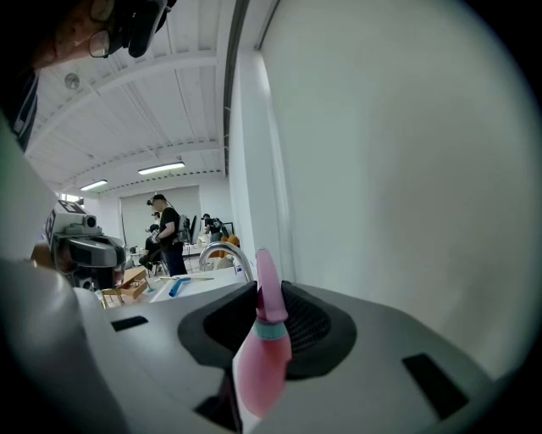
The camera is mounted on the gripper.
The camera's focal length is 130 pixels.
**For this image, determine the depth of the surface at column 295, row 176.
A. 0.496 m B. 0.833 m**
A.

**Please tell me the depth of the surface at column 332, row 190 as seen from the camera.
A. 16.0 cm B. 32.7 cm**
B.

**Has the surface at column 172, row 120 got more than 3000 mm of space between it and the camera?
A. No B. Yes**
A.

